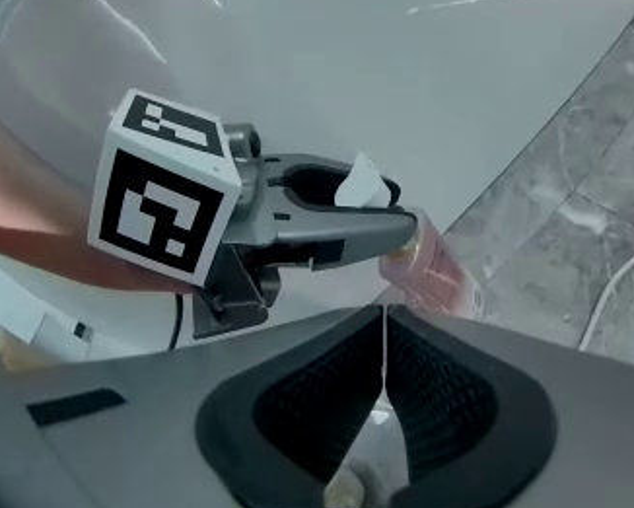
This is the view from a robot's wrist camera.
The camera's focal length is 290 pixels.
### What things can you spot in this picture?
Two grippers, a patterned marker cube, a pinkish see-through container, a cable, and part of an arm

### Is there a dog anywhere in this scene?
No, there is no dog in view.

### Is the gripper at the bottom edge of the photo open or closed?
It looks closed, with its two fingertips touching or nearly touching.

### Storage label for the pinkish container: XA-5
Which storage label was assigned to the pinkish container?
The pinkish container's storage label is XA-5.

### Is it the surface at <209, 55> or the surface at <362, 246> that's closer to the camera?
The surface at <362, 246>.

